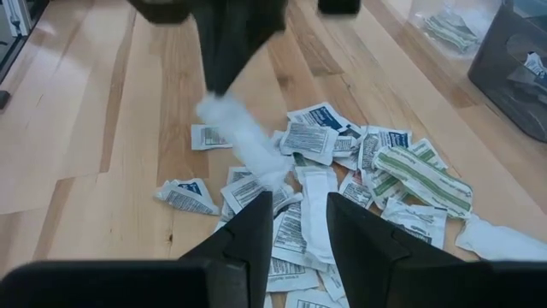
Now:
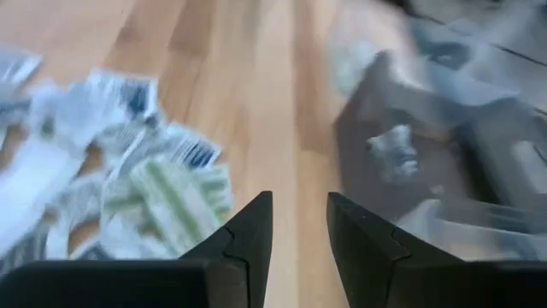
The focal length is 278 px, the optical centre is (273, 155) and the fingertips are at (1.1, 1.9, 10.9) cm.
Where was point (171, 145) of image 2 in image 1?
[378, 140]
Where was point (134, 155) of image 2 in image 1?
[365, 155]
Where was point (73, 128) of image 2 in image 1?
[316, 154]
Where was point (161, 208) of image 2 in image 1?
[410, 181]
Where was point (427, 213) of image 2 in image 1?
out of view
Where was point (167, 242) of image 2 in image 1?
[429, 203]
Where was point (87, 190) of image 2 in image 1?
[350, 189]
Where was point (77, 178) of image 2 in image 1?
[340, 184]
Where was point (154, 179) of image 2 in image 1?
[390, 164]
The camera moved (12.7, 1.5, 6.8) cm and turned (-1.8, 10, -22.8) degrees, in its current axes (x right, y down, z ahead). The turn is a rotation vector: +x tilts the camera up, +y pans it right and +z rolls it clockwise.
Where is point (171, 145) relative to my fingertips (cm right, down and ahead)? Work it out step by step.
Match in image 1: (378, 140)
Lens distortion: small
With the camera's turn undone = (378, 140) rotated by (1.8, -10, 22.8) degrees = (326, 163)
Parallax in x = 326 - 171 = 155 px
Pixels from centre = 326 - 273 = 53 px
Depth = (focal length * move right - pixels from centre * move ahead) / parallax = (278 * 12.7 - 53 * 6.8) / 155 = (3530.6 - 360.4) / 155 = 3170.2 / 155 = 20.5 cm
Right of the camera = (x - centre x) * depth / focal length = (171 - 273) * 20.5 / 278 = -7.5 cm
Down from the camera = (y - centre y) * depth / focal length = (145 - 155) * 20.5 / 278 = -0.7 cm
From the fingertips = (right, down, depth) - fingertips = (-7.5, -0.7, 20.5) - (1.1, 1.9, 10.9) = (-8.6, -2.6, 9.6) cm
Is that point where the fingertips would close? no
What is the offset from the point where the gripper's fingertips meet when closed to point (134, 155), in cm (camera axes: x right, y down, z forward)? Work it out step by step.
Match in image 1: (365, 155)
Lens distortion: small
With the camera's turn undone = (365, 155) rotated by (1.8, -10, 22.8) degrees = (310, 172)
Parallax in x = 310 - 134 = 176 px
Pixels from centre = 310 - 273 = 37 px
Depth = (focal length * move right - pixels from centre * move ahead) / parallax = (278 * 12.7 - 37 * 6.8) / 176 = (3530.6 - 251.6) / 176 = 3279 / 176 = 18.6 cm
Right of the camera = (x - centre x) * depth / focal length = (134 - 273) * 18.6 / 278 = -9.3 cm
Down from the camera = (y - centre y) * depth / focal length = (155 - 155) * 18.6 / 278 = 0.0 cm
From the fingertips = (right, down, depth) - fingertips = (-9.3, 0.0, 18.6) - (1.1, 1.9, 10.9) = (-10.4, -1.9, 7.7) cm
Is that point where the fingertips would close? no
